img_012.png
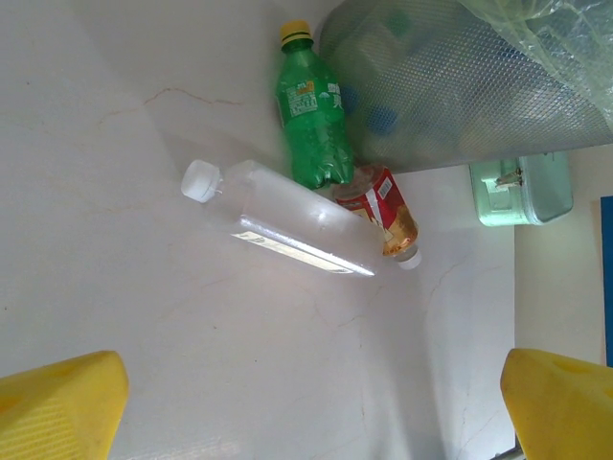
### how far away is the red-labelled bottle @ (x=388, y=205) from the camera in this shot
around 39.5cm

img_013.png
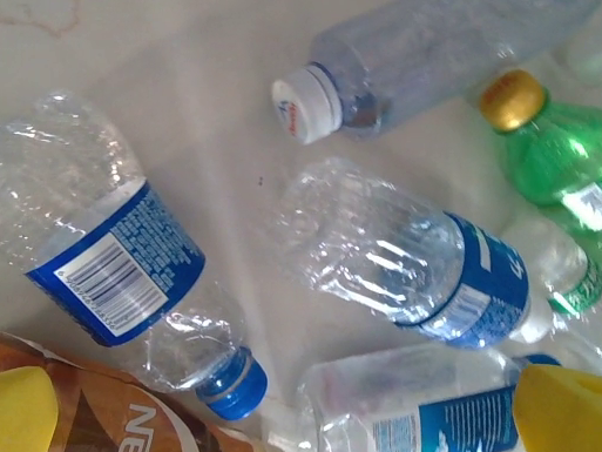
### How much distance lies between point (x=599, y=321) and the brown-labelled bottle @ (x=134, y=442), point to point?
around 25.7cm

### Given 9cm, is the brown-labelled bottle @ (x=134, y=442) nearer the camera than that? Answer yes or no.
no

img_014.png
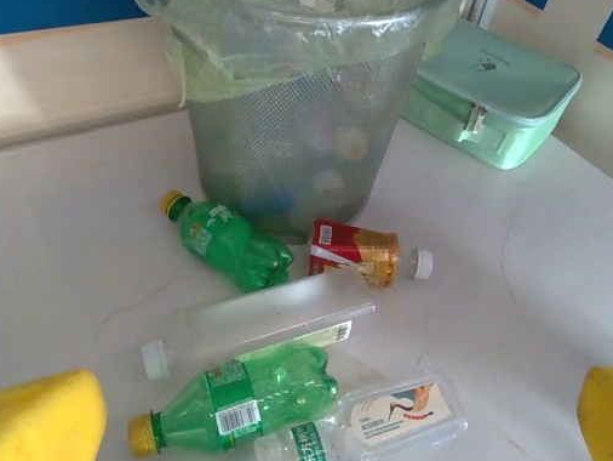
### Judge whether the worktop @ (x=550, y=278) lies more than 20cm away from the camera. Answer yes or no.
yes

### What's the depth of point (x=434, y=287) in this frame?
around 52.0cm

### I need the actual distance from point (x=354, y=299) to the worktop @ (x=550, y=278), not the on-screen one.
around 26.3cm

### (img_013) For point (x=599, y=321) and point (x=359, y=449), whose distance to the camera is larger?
point (x=599, y=321)

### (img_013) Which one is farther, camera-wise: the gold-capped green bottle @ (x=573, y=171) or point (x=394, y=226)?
the gold-capped green bottle @ (x=573, y=171)

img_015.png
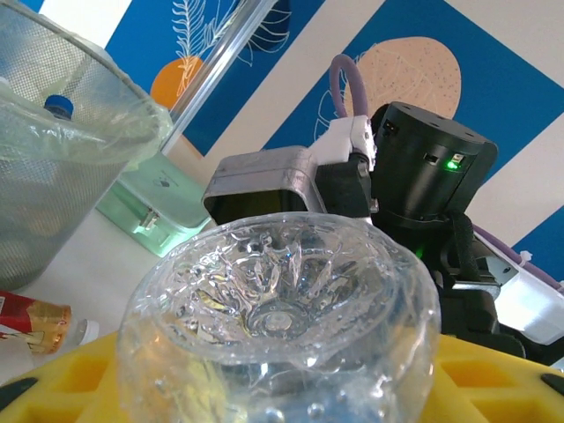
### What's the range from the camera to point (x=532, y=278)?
around 30.0cm

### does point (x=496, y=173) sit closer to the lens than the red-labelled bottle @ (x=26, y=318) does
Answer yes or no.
no

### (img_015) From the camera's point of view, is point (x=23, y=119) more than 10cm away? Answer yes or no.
yes

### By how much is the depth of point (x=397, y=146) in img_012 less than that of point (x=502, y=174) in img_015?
29.3cm

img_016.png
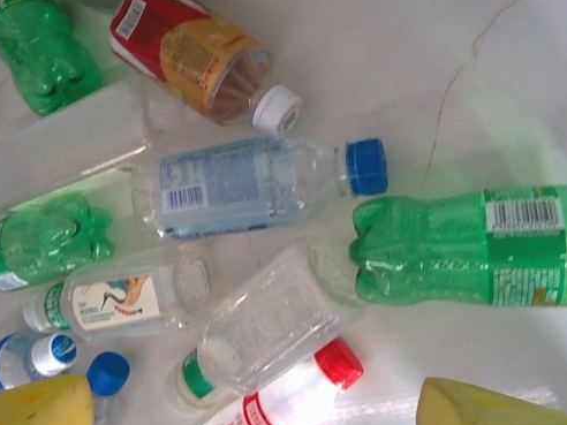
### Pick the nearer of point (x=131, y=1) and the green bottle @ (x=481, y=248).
the green bottle @ (x=481, y=248)

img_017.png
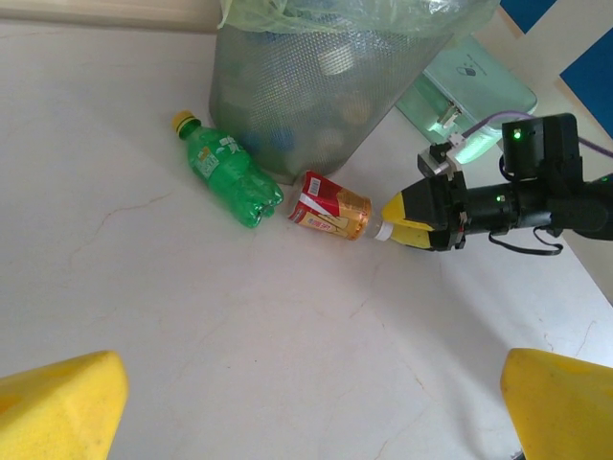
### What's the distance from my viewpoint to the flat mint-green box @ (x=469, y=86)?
around 62.9cm

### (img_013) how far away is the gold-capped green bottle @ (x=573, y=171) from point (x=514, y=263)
around 6.5cm

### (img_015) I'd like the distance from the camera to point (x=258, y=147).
around 86.3cm

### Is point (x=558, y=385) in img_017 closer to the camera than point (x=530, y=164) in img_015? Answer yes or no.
yes

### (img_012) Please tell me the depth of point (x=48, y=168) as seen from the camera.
around 25.1cm

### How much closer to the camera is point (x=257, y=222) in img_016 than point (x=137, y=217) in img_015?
38.5cm

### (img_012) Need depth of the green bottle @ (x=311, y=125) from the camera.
around 34.9cm

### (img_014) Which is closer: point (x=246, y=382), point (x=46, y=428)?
point (x=46, y=428)

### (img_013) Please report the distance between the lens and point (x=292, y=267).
around 24.6cm

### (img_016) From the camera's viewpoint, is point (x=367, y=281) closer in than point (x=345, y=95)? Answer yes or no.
yes

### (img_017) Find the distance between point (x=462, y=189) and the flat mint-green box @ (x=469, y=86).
around 30.3cm

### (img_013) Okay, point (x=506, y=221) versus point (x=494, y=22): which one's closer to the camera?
point (x=494, y=22)

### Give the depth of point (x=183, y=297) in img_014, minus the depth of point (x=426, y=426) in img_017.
7.6cm

